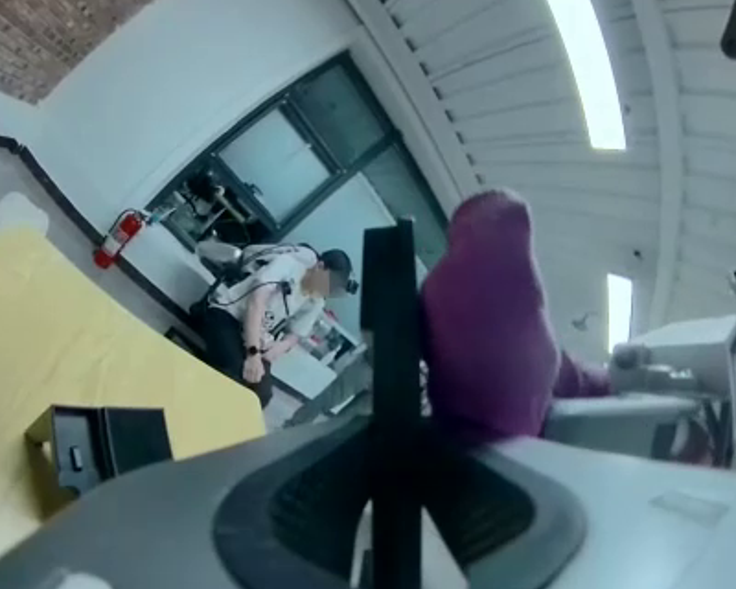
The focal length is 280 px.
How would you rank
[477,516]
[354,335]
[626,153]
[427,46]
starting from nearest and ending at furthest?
[477,516]
[626,153]
[427,46]
[354,335]

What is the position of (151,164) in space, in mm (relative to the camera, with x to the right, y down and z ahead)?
(-1456, -851, 1498)

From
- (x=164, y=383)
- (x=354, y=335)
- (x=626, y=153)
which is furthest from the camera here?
(x=354, y=335)

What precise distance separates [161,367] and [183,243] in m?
2.016

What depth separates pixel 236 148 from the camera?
195.9cm

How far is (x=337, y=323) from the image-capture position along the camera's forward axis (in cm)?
281.0

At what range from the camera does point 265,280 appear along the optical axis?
130.2cm

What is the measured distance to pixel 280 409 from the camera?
226.0 centimetres

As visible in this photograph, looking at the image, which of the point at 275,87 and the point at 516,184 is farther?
the point at 516,184

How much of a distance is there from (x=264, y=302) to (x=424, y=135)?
202.9cm

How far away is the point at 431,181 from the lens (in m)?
2.700

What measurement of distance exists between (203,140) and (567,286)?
139.52 inches

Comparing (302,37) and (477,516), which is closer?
(477,516)

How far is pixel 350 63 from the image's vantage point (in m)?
2.071

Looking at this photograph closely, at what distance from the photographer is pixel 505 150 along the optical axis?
198.3cm

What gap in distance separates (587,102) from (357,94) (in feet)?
6.514

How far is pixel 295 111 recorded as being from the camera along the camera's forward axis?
2.009 meters

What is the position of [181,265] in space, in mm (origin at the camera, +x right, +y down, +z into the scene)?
(-1381, -203, 1847)

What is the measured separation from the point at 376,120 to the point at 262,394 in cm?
249.9

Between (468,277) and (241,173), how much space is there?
8.001 feet

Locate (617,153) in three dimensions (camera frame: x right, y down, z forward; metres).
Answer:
(1.542, -0.876, 1.228)

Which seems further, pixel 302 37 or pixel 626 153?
pixel 302 37

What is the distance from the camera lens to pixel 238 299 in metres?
1.347
